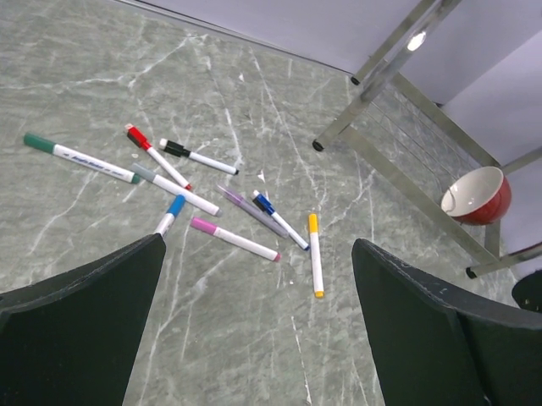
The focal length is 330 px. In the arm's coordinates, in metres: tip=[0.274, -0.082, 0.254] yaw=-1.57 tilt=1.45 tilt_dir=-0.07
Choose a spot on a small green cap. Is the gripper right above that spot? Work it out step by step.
Small green cap: at (30, 139)
Where the gripper would land: (153, 334)
Error right in the picture ≈ -0.167 m
Error up in the picture ≈ 0.180 m
Picture right, in the arm's axes = (cos(yaw), sin(yaw)) = (cos(-1.57), sin(-1.57)) = (0.001, -1.000)
Picture up, in the arm's axes = (-sin(yaw), cos(yaw)) = (1.000, 0.001)
Move = error right × picture right + error up × picture up = -0.167 × (0.001, -1.000) + 0.180 × (1.000, 0.001) = (0.180, 0.167) m
Goal = tip + move = (0.274, -0.082) + (0.180, 0.167) = (0.454, 0.085) m
Length of the move = √(0.180² + 0.167²) = 0.246 m
Lined up (within 0.02 m)? 0.246 ≥ 0.02, so no
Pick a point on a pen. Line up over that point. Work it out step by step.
Pen: at (134, 134)
Where the gripper would land: (153, 334)
Error right in the picture ≈ -0.070 m
Error up in the picture ≈ 0.226 m
Picture right, in the arm's axes = (cos(yaw), sin(yaw)) = (cos(-1.57), sin(-1.57)) = (0.001, -1.000)
Picture up, in the arm's axes = (-sin(yaw), cos(yaw)) = (1.000, 0.001)
Move = error right × picture right + error up × picture up = -0.070 × (0.001, -1.000) + 0.226 × (1.000, 0.001) = (0.226, 0.070) m
Goal = tip + move = (0.274, -0.082) + (0.226, 0.070) = (0.500, -0.012) m
Length of the move = √(0.226² + 0.070²) = 0.237 m
Lined up already (within 0.02 m)? 0.237 ≥ 0.02, so no
